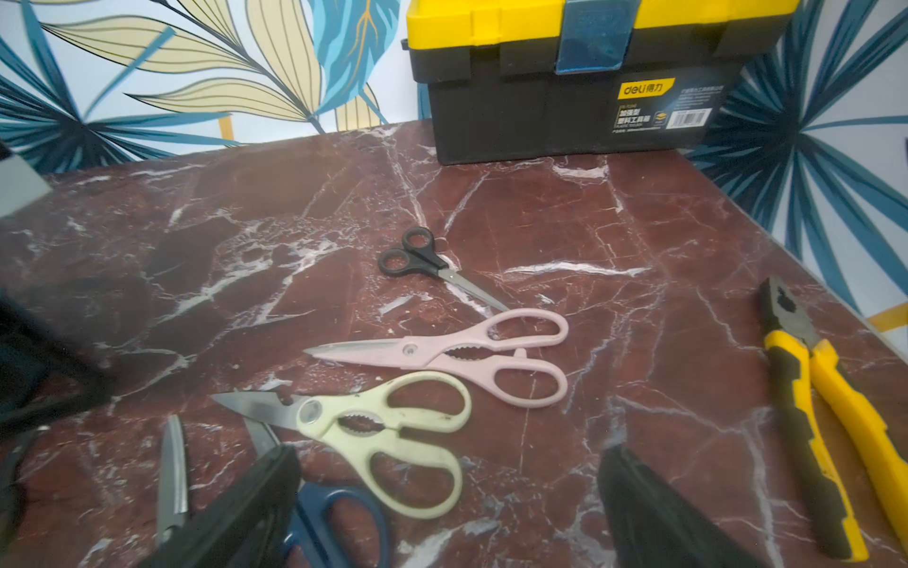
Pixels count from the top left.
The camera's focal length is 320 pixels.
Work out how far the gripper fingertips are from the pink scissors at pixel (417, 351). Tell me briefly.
roughly 15.7 centimeters
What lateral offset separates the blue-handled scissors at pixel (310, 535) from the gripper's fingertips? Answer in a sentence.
I'd say 7.9 centimeters to the left.
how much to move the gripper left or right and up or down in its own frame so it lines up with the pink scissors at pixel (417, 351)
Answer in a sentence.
The gripper should go 2.4 centimeters to the left and 7.1 centimeters down.
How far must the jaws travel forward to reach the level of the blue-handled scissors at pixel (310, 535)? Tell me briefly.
3.9 centimeters in the pointing direction.
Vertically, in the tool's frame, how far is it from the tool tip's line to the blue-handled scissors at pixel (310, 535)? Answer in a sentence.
Moving 11.7 centimeters down aligns it.
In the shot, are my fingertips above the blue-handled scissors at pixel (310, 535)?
Yes.
